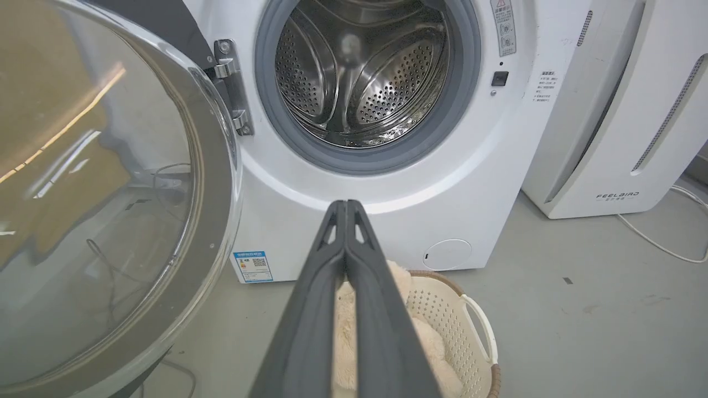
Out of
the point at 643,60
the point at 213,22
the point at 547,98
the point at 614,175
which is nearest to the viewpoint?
the point at 213,22

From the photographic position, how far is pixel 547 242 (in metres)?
0.77

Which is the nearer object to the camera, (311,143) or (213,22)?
(213,22)

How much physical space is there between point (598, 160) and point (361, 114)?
66.1 centimetres

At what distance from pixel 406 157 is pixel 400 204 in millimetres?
100

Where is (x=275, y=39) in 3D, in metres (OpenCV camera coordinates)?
(-0.105, -0.214, 0.371)

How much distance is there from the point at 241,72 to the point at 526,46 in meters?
0.42

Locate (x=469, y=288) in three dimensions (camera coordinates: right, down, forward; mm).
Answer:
(292, 236, 658)

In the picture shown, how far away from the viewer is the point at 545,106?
0.42 metres

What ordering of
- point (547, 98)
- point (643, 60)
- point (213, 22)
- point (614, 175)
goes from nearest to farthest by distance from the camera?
point (213, 22) → point (547, 98) → point (643, 60) → point (614, 175)

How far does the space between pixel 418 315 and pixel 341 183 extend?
0.31 meters

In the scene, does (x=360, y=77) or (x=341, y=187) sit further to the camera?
(x=360, y=77)

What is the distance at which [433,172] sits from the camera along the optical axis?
0.51m

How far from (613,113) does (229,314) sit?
3.381ft

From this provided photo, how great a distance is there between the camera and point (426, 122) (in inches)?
19.05

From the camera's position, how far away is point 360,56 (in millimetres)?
726

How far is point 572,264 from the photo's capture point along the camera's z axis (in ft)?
2.32

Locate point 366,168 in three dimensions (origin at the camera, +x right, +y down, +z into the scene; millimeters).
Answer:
(29, -45, 501)

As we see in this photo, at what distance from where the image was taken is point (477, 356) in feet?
1.35

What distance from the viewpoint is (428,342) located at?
447 mm

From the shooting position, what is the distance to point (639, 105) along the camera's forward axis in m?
0.59

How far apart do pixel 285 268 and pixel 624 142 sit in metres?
0.91

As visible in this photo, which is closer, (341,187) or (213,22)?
(213,22)
